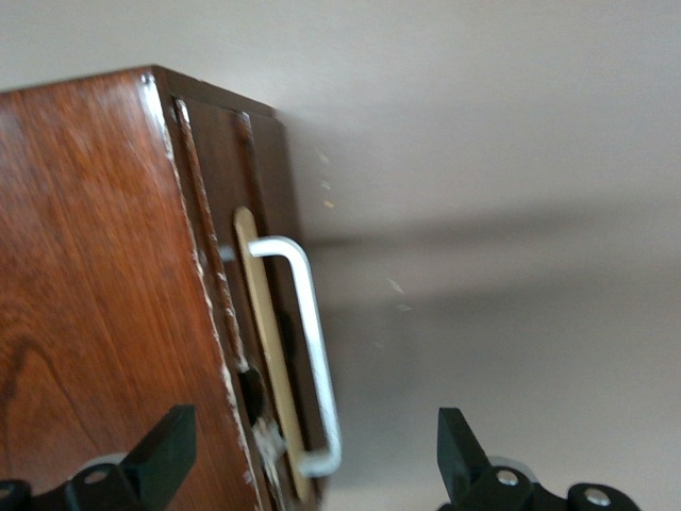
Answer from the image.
| the white handle at (317, 463) separation from fingertips | 13.3 cm |
